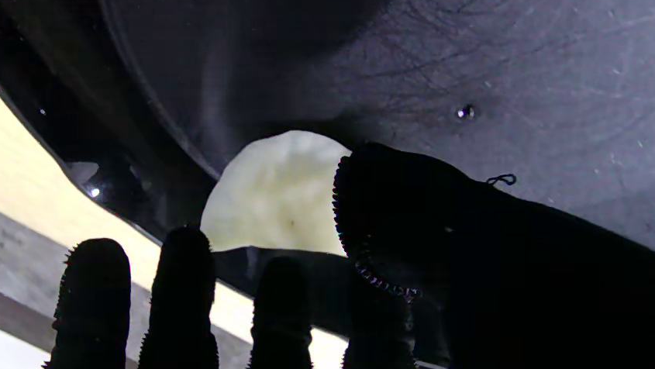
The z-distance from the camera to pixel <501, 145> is 11.7 cm.
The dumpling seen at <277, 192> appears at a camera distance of 13.0 cm.
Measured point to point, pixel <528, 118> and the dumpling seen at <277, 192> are 6.8 cm apart.
